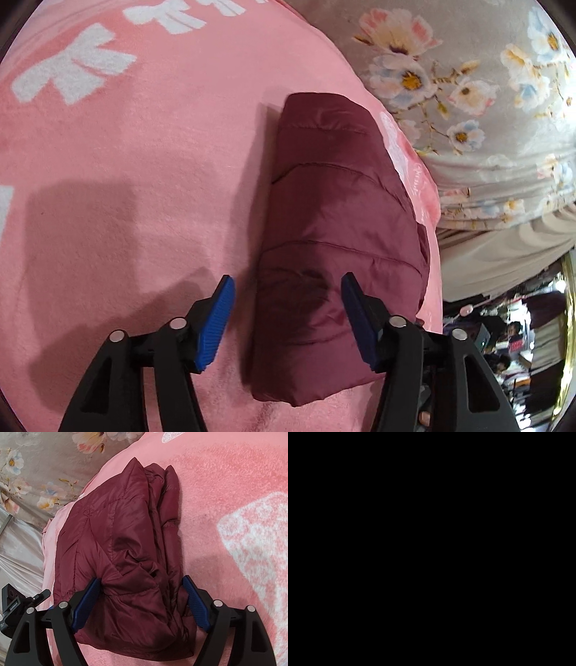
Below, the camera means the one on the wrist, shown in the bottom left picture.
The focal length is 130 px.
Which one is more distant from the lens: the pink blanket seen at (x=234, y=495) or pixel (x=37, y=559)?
pixel (x=37, y=559)
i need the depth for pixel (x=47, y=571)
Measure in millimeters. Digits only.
584
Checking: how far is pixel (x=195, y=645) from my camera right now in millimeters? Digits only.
82
